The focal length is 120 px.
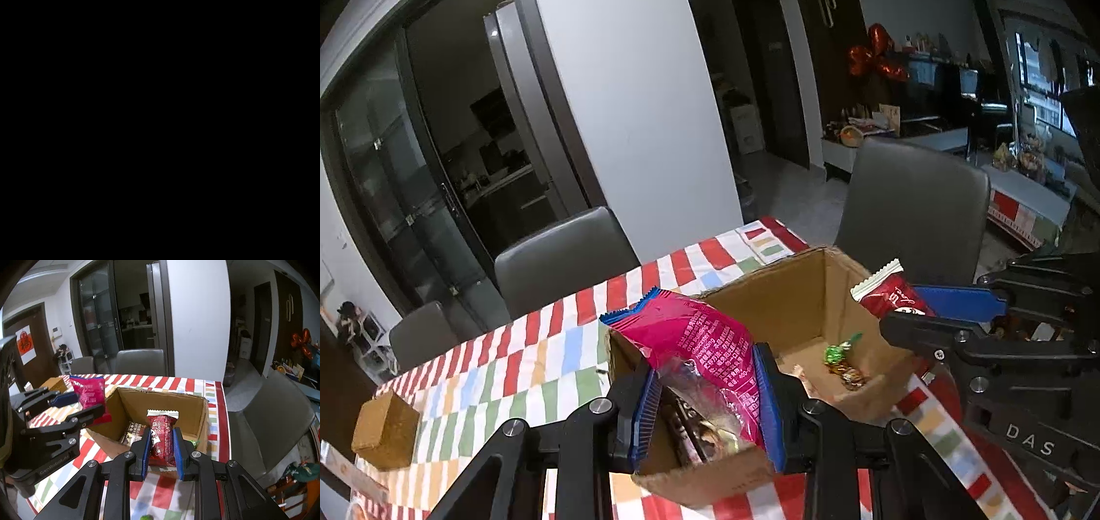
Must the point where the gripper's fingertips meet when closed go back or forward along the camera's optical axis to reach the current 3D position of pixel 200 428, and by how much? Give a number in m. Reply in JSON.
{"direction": "forward", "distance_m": 0.155}

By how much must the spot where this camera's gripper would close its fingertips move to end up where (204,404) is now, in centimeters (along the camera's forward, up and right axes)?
(12.1, 2.2, 8.9)

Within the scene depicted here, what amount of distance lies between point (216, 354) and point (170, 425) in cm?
129.3

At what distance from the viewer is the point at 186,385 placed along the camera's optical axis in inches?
22.23

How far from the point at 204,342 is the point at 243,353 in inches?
93.40

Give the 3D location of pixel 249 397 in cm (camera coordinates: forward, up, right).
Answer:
(151.3, 0.8, 132.4)

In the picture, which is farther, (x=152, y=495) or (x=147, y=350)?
(x=147, y=350)

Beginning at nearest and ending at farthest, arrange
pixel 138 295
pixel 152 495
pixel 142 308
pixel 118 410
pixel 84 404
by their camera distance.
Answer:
1. pixel 84 404
2. pixel 152 495
3. pixel 118 410
4. pixel 138 295
5. pixel 142 308

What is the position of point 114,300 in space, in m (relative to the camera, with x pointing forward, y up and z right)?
(1.108, 1.234, -0.604)

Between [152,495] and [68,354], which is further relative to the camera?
[68,354]

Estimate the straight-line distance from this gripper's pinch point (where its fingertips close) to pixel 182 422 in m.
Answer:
0.200

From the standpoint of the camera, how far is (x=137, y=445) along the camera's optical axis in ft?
0.291

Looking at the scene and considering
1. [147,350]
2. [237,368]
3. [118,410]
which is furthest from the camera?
[237,368]

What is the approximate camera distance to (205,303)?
0.859m

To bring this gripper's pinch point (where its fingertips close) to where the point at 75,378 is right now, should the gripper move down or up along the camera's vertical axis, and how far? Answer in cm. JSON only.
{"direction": "up", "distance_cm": 6.2}

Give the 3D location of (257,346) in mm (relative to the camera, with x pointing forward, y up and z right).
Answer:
(2136, 1260, 2320)

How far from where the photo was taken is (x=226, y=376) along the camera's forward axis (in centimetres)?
162.6

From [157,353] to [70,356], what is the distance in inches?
77.06

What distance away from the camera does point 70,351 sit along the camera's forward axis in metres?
1.669

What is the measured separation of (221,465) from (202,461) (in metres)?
0.014

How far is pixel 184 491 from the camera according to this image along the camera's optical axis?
0.224 m

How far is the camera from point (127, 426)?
378 mm

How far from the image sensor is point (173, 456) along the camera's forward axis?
0.102 metres

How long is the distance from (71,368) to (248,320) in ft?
12.850

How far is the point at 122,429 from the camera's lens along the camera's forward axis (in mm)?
356

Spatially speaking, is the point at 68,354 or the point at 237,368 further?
the point at 237,368

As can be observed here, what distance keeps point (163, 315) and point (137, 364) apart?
807mm
